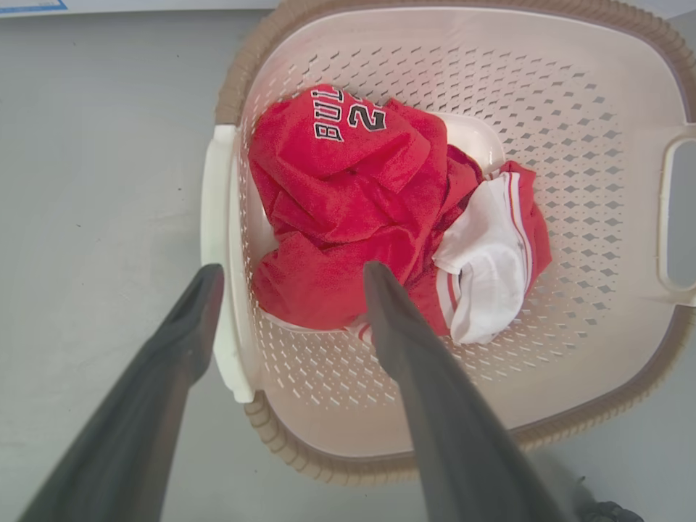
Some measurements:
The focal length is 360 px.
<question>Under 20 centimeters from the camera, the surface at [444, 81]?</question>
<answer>no</answer>
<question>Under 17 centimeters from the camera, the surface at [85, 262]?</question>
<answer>no</answer>
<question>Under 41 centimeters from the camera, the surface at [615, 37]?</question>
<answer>yes</answer>
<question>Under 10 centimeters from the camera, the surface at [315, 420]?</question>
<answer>no</answer>
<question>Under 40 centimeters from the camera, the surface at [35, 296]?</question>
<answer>yes</answer>
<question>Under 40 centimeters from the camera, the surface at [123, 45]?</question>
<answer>yes</answer>
